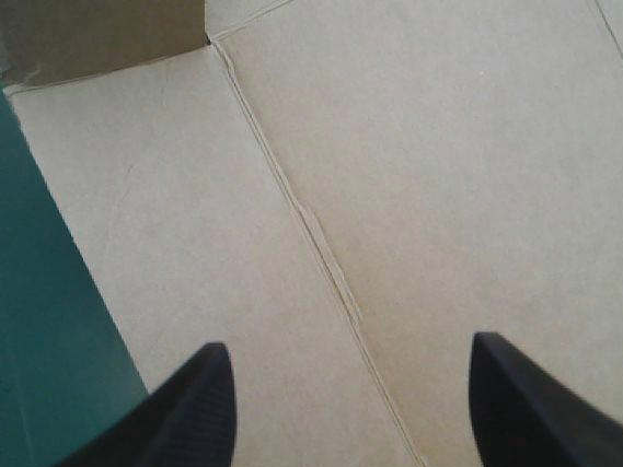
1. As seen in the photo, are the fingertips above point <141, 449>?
Yes.
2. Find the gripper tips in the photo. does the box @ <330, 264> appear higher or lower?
Higher.
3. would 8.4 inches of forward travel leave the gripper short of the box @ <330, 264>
No.
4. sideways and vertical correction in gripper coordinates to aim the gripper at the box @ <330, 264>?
Left 0.3 inches, down 1.6 inches.
